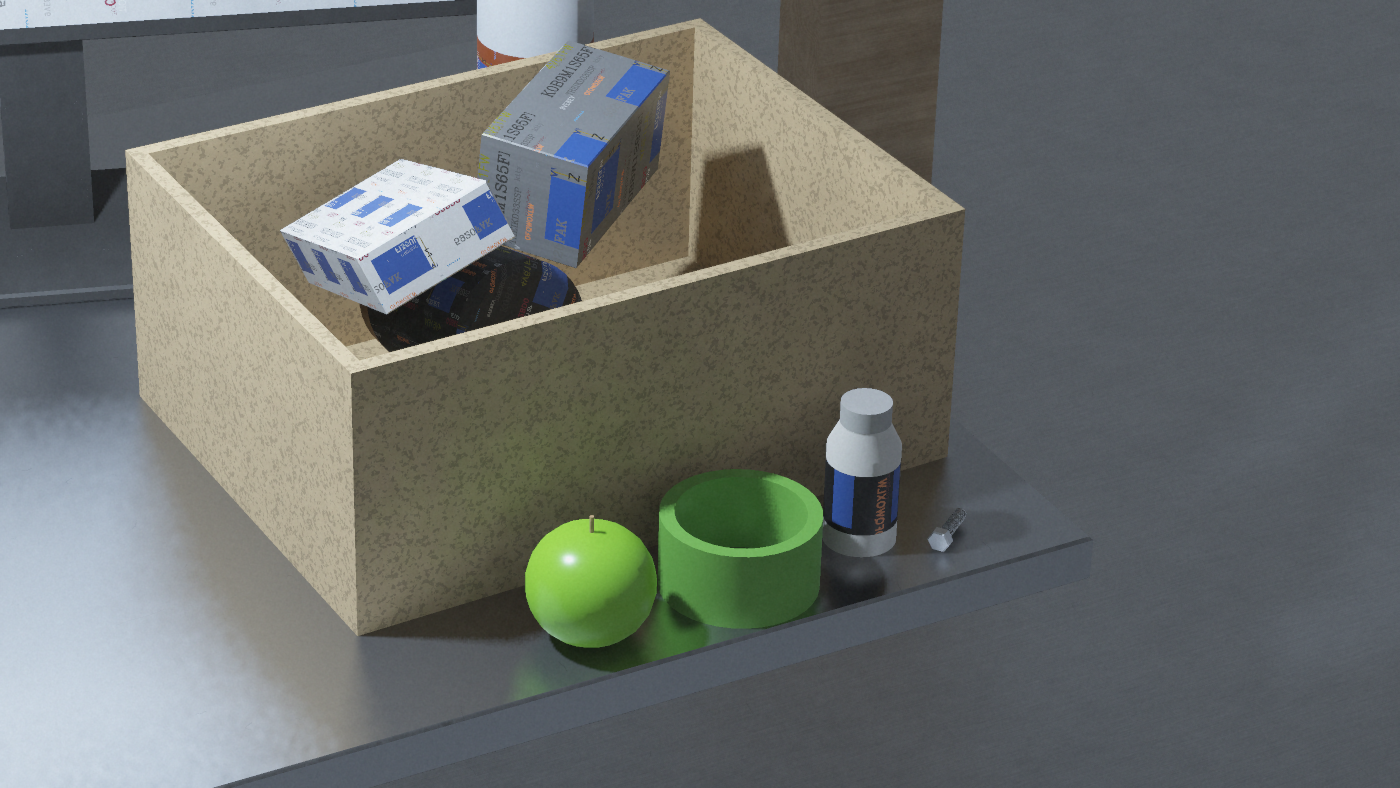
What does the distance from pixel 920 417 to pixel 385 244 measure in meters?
0.36

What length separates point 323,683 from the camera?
2010 mm

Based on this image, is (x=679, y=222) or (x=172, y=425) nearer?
(x=172, y=425)

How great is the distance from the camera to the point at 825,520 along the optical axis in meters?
2.14

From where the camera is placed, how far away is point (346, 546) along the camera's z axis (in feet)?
6.66

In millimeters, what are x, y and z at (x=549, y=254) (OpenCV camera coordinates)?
(-90, -83, 2183)

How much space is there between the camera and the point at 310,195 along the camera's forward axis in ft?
7.40

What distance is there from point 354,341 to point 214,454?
6.91 inches

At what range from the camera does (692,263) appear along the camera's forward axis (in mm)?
2429

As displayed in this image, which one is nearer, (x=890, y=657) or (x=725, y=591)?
(x=725, y=591)

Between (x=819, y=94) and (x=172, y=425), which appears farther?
(x=819, y=94)

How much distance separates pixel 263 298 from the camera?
204.7 centimetres

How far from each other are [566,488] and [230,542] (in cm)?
20.5

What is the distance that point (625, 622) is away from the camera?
79.45 inches

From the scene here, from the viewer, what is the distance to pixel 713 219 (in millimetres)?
2395

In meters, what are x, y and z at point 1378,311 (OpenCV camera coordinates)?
(0.742, -0.090, 4.008)

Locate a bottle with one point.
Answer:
[862, 476]

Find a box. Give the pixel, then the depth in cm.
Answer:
[574,150], 215.2 cm

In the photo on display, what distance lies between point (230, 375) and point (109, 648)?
0.606 ft
